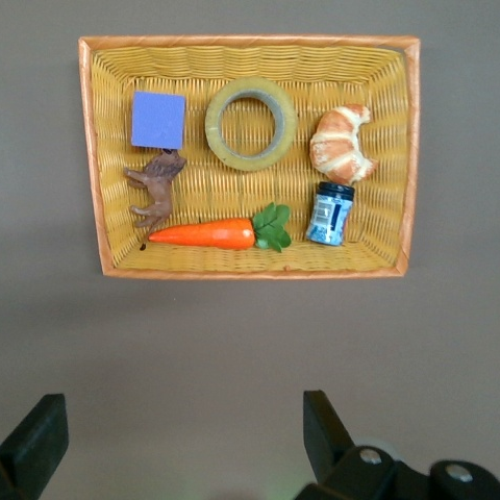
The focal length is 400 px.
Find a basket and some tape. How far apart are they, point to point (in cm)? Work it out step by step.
Basket: at (327, 72), depth ≈ 50.5 cm
Tape: at (255, 88), depth ≈ 48.8 cm
Offset across the image ≈ 9.6 cm
Depth offset = 50.5 - 48.8 = 1.7 cm
Total distance = √(offset across the image² + depth offset²) = √(9.6² + 1.7²) = 9.7 cm
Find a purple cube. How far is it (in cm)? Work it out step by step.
Location: (158, 114)
Edge pixels: (156, 147), (159, 94)
Size in the image = √((159 - 156)² + (147 - 94)²) = 53 px
Actual size ≈ 6.0 cm
Depth = focal length · actual size / size in the image = 400 · 6.0 / 53 = 45.3 cm
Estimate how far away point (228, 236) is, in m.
0.540
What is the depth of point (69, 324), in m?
0.578
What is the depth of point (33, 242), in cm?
55.8
